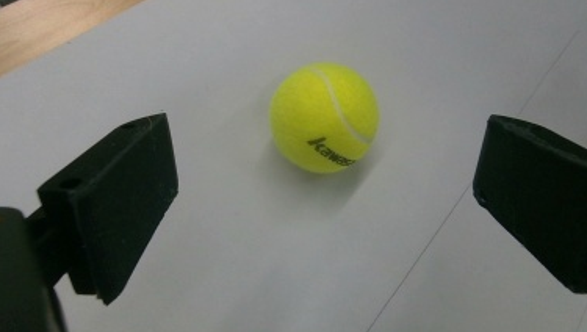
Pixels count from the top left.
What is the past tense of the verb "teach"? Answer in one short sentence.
The past tense of "teach" is "taught".

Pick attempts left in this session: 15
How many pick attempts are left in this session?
15 pick attempts

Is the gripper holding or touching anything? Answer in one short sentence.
No, the gripper is open and isn't holding or touching anything.

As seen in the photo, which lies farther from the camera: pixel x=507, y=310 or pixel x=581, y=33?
Pixel x=581, y=33, it's more distant.

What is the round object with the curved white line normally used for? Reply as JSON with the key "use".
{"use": "playing tennis"}

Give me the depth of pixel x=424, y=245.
Depth: 20.9 cm.

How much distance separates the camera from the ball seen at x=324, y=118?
Somewhere near 17.8 cm.

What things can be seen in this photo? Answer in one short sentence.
A yellow-green tennis ball on a pale surface, two black gripper fingers, and a bit of a wood-coloured surface in the corner.

